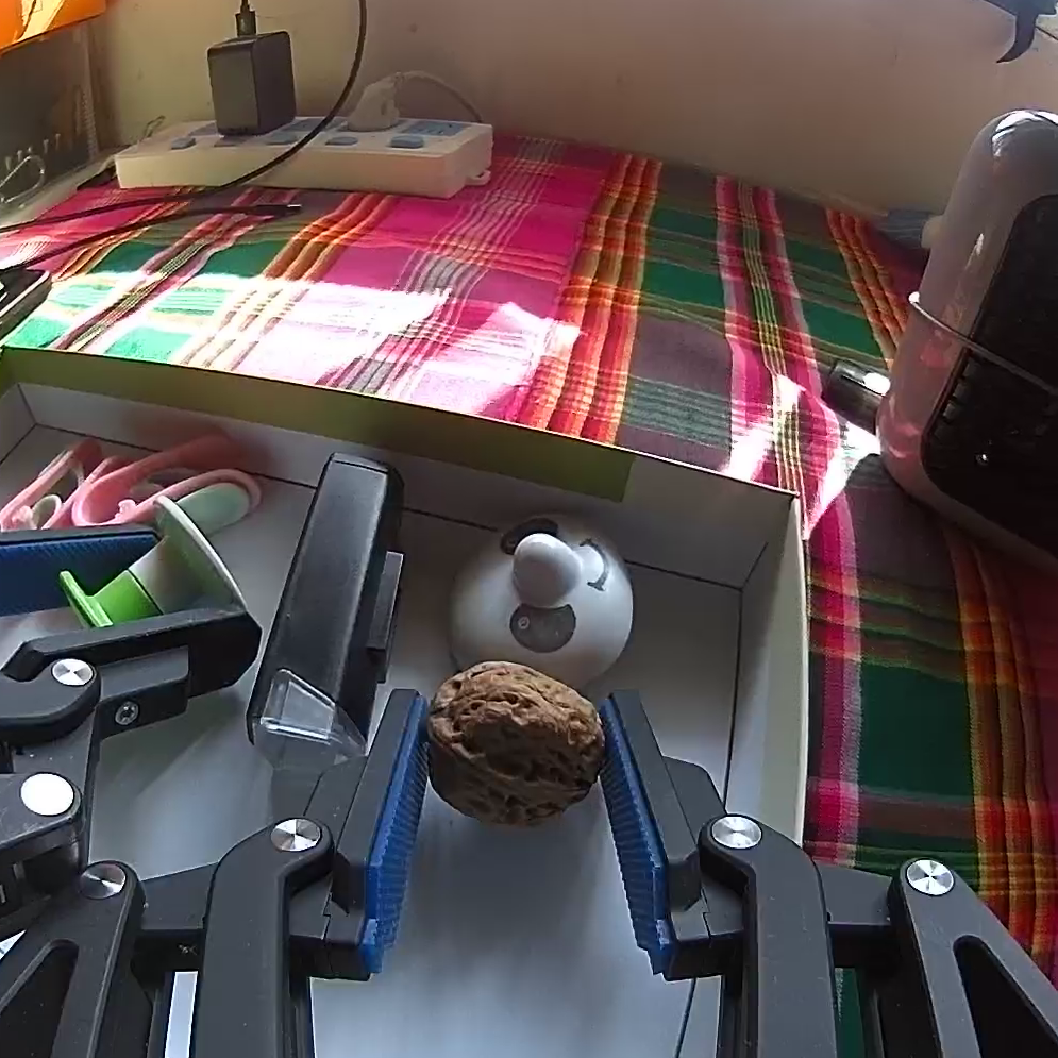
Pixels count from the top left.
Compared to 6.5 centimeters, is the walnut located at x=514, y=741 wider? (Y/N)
N.
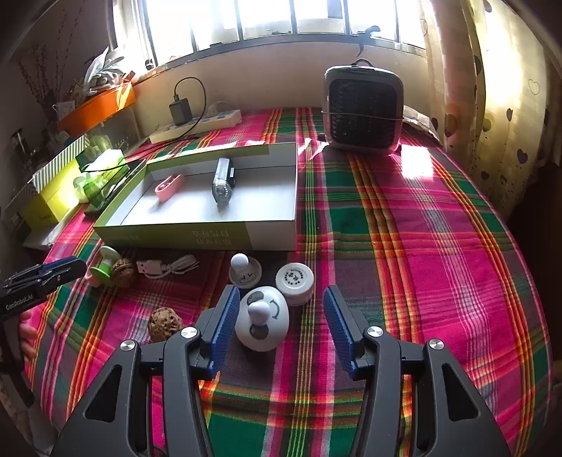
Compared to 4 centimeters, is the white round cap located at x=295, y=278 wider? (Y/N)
N.
